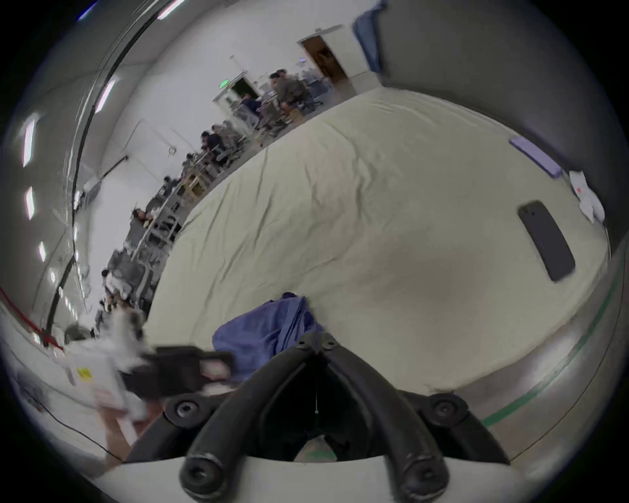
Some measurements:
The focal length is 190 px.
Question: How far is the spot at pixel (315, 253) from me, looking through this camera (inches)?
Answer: About 16.2 in.

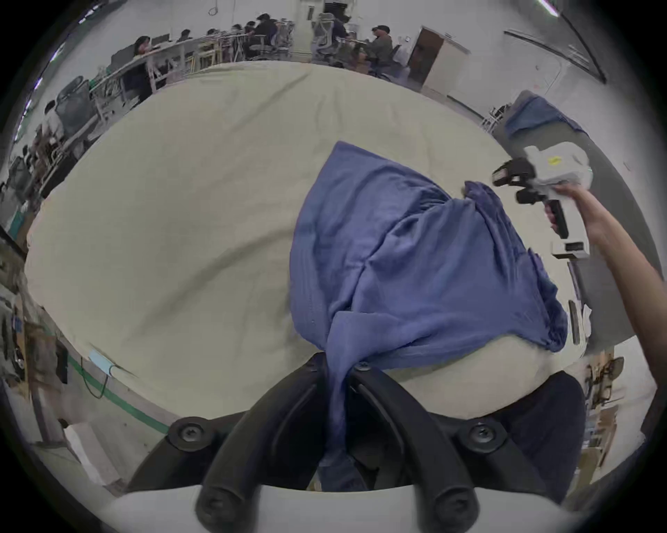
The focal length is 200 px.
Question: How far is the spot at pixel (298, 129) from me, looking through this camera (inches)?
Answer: About 12.6 in.

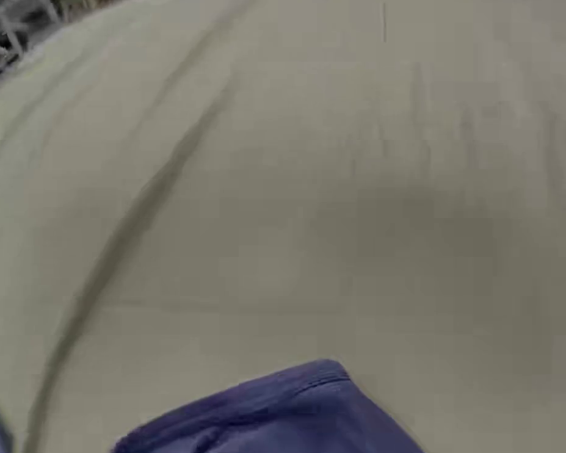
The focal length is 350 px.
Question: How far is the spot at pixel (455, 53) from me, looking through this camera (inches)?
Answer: About 11.9 in.

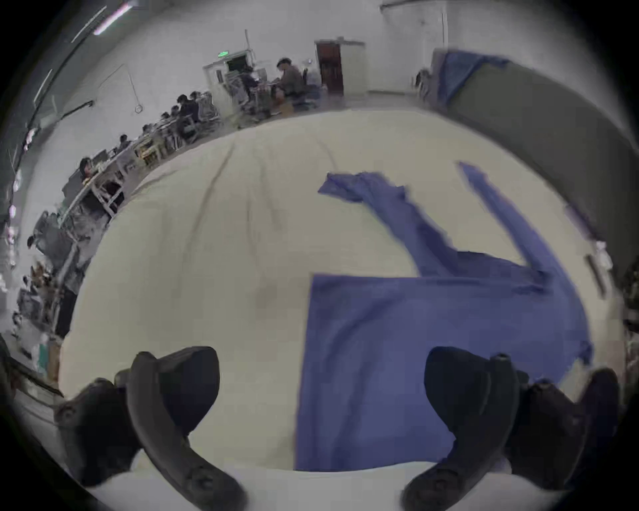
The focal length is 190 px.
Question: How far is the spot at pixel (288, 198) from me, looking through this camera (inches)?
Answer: About 13.1 in.

